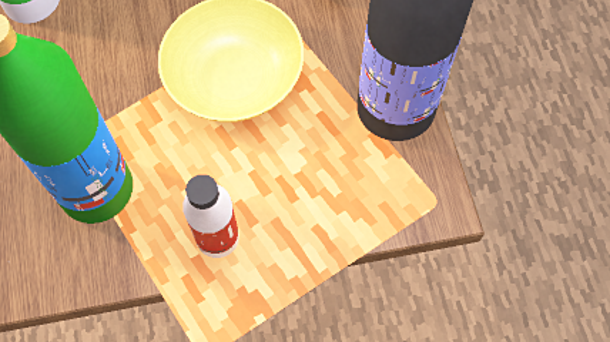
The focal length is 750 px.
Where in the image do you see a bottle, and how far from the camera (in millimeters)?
[415,22], 650 millimeters

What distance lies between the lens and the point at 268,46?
89.5 centimetres

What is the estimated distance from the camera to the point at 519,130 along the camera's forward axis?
6.300ft

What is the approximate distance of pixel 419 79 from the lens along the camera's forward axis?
733 mm

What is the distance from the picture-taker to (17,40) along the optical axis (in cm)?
56.5

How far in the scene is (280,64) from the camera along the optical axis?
0.883m

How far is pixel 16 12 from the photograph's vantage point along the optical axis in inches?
35.58

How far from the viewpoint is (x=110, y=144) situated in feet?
2.409

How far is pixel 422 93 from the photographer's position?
2.497 feet

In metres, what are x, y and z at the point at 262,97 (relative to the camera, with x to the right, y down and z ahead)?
(-0.049, -0.085, 0.870)

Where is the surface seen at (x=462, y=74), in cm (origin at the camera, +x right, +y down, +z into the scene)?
(39.6, -24.4, 198.5)
